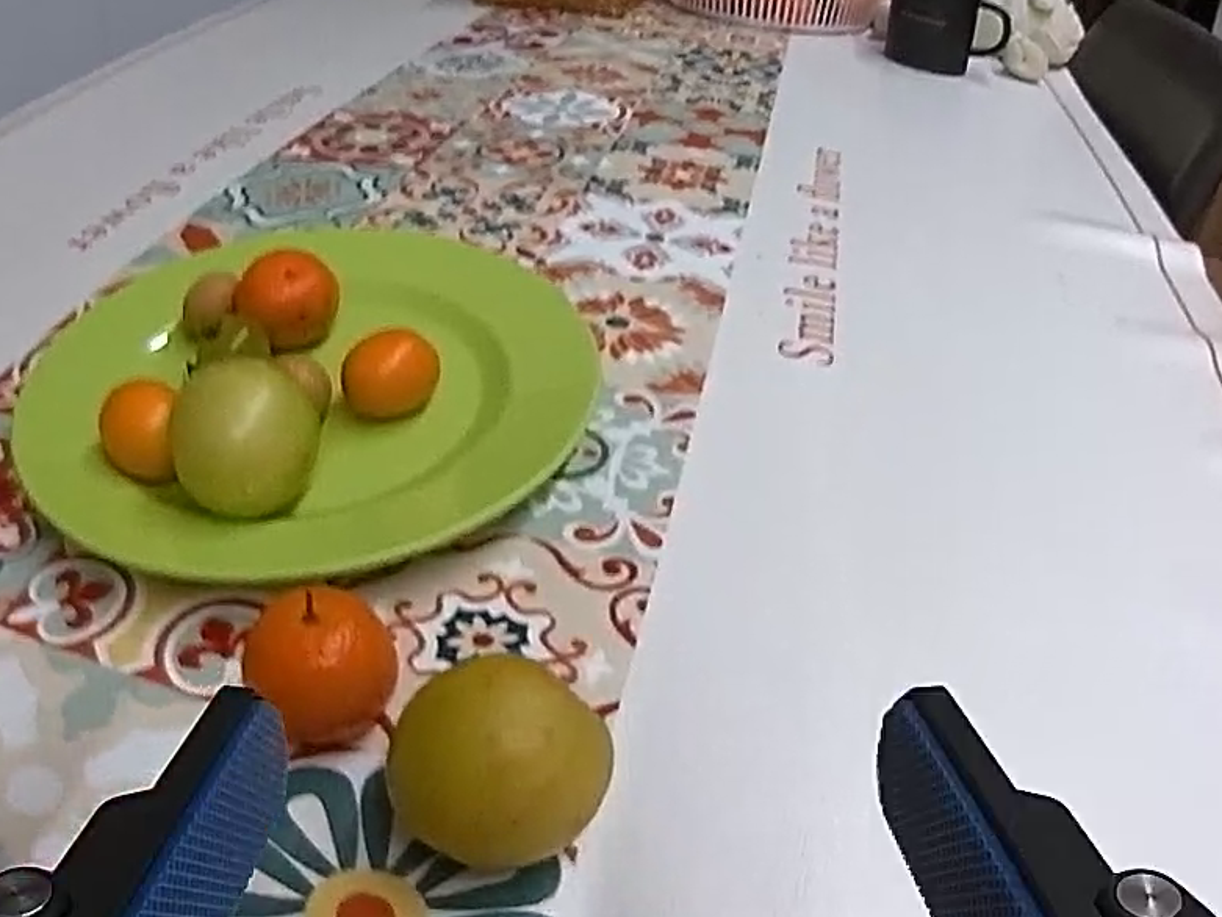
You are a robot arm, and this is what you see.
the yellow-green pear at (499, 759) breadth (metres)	0.049
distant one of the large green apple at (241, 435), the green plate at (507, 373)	green plate
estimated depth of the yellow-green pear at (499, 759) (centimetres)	19.4
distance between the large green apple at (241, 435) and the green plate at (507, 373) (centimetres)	11.4
